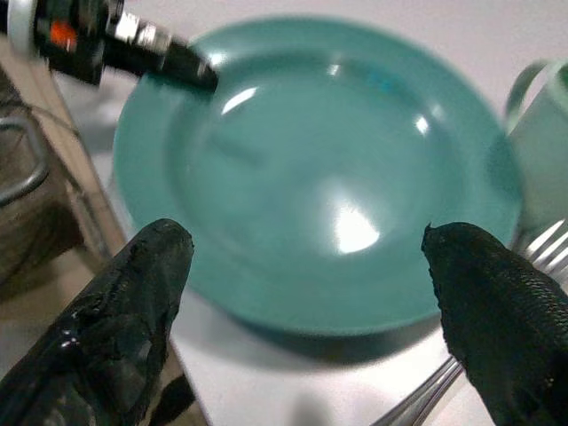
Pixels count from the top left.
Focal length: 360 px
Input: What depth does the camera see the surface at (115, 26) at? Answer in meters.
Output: 0.197m.
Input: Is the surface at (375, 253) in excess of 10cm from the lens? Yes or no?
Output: yes
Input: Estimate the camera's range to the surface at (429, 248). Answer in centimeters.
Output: Around 9.6cm.
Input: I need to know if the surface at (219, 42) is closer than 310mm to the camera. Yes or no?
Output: yes
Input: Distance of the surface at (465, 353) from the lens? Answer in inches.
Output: Depth: 3.1in.
